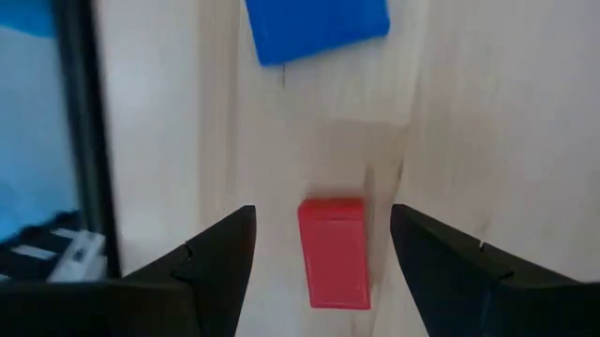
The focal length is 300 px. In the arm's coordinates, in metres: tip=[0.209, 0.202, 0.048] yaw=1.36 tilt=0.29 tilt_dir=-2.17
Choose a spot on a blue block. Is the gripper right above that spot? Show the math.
Blue block: at (301, 27)
Where the gripper would land: (348, 173)
Gap right in the image ≈ -0.023 m
Gap up in the image ≈ 0.073 m
Image right, in the arm's axes = (cos(yaw), sin(yaw)) = (cos(1.36), sin(1.36)) = (0.209, 0.978)
Image up, in the arm's axes = (-sin(yaw), cos(yaw)) = (-0.978, 0.209)
Move = gap right × image right + gap up × image up = -0.023 × (0.209, 0.978) + 0.073 × (-0.978, 0.209) = (-0.076, -0.007) m
Goal = tip + move = (0.209, 0.202) + (-0.076, -0.007) = (0.133, 0.195) m
Length of the move = √((-0.076)² + (-0.007)²) = 0.076 m
Lined up (within 0.02 m)? 0.076 ≥ 0.02, so no
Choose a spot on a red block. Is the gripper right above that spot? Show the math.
Red block: at (330, 216)
Where the gripper would land: (348, 173)
Gap right in the image ≈ -0.006 m
Gap up in the image ≈ -0.019 m
Image right, in the arm's axes = (cos(yaw), sin(yaw)) = (cos(1.36), sin(1.36)) = (0.209, 0.978)
Image up, in the arm's axes = (-sin(yaw), cos(yaw)) = (-0.978, 0.209)
Move = gap right × image right + gap up × image up = -0.006 × (0.209, 0.978) + (-0.019) × (-0.978, 0.209) = (0.017, -0.010) m
Goal = tip + move = (0.209, 0.202) + (0.017, -0.010) = (0.226, 0.192) m
Length of the move = √(0.017² + (-0.010)²) = 0.01972 m
Lined up (within 0.02 m)? 0.01972 < 0.02, so yes
